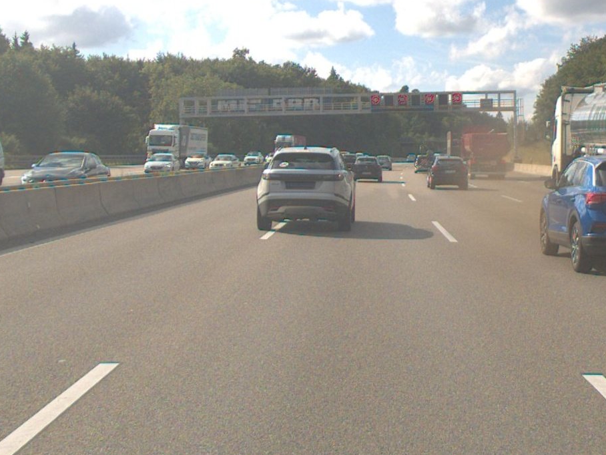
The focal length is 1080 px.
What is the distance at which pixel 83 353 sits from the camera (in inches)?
336

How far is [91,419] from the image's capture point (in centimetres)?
641

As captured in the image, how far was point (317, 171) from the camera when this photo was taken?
65.3 feet

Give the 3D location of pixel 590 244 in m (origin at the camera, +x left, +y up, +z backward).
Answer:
(-3.73, -0.22, -13.82)

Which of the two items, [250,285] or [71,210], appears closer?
[250,285]

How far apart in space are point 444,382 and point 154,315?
3803 millimetres

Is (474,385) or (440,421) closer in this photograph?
(440,421)

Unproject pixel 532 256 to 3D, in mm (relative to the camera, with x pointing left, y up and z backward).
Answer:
(-3546, -440, -16472)

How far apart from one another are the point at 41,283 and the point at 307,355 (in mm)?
5491

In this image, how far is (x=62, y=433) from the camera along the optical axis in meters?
6.07

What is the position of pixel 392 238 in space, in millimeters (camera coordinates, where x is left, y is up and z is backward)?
(-1647, -194, -19749)

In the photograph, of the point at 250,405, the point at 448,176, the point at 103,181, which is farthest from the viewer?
the point at 448,176

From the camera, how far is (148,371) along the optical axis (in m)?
7.84

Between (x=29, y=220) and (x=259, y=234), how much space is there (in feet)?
13.8

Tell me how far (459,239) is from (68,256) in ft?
23.5

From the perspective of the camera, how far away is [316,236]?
20.2 meters

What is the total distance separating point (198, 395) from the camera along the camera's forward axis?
695 centimetres

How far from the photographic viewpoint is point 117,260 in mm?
15593

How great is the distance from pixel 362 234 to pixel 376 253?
3921mm

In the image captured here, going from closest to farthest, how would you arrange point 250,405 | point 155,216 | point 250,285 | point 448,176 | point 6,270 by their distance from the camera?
point 250,405 < point 250,285 < point 6,270 < point 155,216 < point 448,176

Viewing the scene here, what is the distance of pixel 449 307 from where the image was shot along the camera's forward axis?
11.2 meters

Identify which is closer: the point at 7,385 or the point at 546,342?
the point at 7,385

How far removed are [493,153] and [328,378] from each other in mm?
65136
